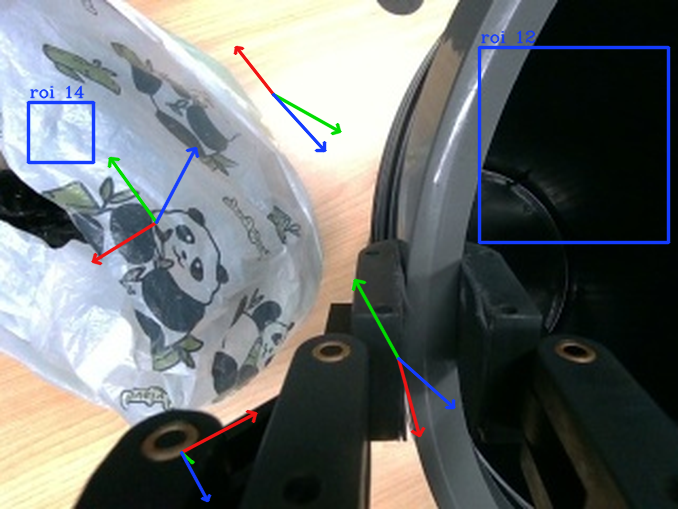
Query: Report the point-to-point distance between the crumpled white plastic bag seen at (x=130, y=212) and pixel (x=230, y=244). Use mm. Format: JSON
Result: {"answer_mm": 48}
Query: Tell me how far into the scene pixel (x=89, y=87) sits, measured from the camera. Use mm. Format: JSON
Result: {"answer_mm": 208}
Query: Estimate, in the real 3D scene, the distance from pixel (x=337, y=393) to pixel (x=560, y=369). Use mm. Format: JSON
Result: {"answer_mm": 33}
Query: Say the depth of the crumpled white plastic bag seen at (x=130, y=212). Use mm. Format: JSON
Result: {"answer_mm": 189}
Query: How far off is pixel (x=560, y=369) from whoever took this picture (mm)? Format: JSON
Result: {"answer_mm": 65}
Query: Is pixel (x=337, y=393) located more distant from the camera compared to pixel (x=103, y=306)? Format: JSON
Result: {"answer": false}
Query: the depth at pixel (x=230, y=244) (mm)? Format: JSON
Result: {"answer_mm": 225}
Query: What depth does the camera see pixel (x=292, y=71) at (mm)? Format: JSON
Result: {"answer_mm": 416}
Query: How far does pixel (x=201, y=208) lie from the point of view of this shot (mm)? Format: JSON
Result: {"answer_mm": 220}
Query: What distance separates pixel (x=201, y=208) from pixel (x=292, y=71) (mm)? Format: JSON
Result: {"answer_mm": 243}
